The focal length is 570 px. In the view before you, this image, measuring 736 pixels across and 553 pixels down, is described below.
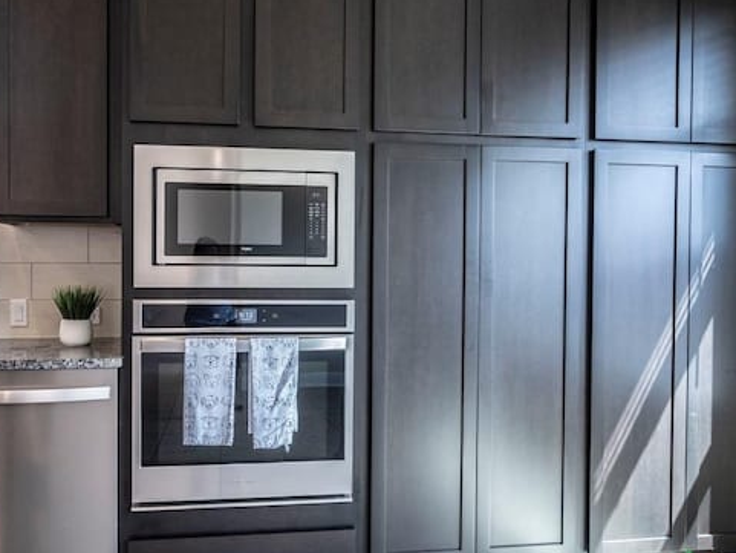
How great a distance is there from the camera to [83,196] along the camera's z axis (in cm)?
221

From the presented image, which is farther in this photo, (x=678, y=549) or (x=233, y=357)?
(x=678, y=549)

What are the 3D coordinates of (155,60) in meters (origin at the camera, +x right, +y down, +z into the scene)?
(-0.79, -0.80, 2.03)

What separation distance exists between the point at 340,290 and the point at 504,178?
0.80 m

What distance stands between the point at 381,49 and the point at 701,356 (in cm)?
185

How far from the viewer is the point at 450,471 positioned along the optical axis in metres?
2.31

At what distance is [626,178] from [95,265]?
2.36 meters

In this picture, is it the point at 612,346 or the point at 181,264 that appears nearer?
the point at 181,264

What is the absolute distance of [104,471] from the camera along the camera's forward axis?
79.5 inches

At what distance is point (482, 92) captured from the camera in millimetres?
2307

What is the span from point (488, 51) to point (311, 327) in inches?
51.4

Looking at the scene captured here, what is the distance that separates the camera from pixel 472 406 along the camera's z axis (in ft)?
7.60

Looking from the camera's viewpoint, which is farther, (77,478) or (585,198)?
(585,198)

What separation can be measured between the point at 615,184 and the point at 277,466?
5.86ft

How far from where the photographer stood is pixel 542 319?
238 cm

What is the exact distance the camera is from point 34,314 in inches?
98.3

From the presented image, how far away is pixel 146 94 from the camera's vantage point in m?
2.03

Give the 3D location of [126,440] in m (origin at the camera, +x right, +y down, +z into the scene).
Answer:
(-0.90, 0.61, 2.05)

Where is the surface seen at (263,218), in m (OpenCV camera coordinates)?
(-0.40, -0.22, 2.14)

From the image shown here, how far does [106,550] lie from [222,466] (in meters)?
0.51

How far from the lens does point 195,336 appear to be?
207 cm
